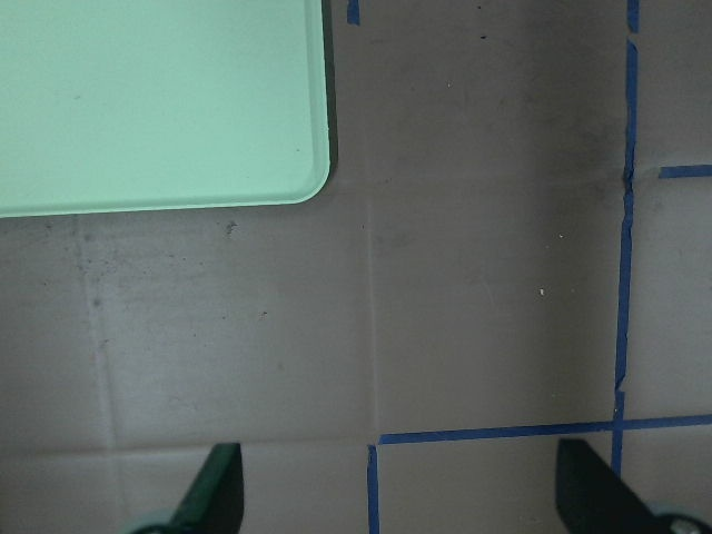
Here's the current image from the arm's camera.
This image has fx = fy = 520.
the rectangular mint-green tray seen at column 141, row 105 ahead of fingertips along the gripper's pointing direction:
0.286 metres
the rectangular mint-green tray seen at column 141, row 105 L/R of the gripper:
left
